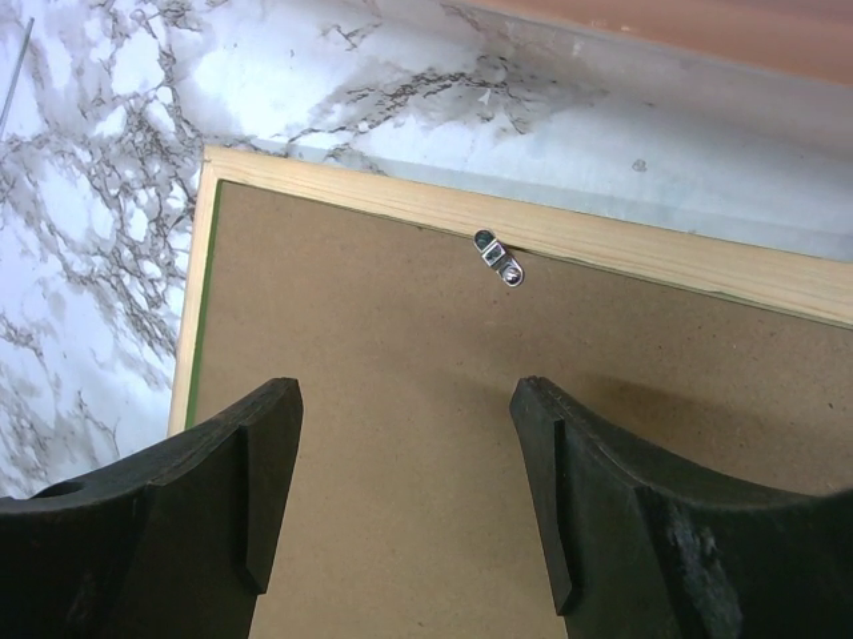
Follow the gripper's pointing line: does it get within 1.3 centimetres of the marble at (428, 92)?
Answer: no
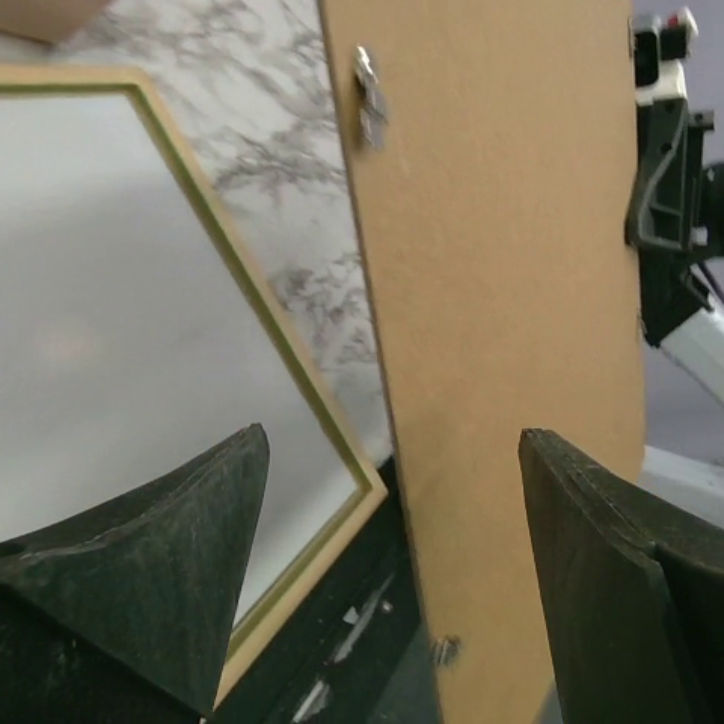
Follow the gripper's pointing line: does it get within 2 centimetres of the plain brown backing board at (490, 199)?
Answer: no
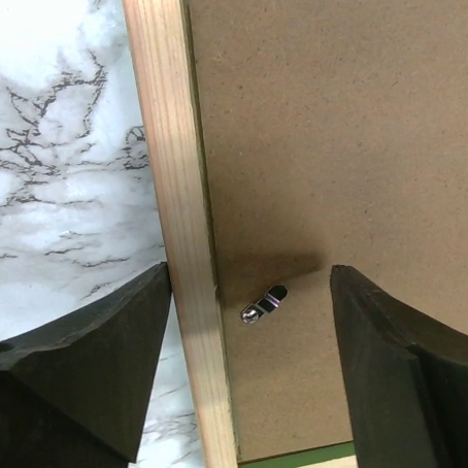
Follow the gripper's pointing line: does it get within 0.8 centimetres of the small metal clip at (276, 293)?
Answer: no
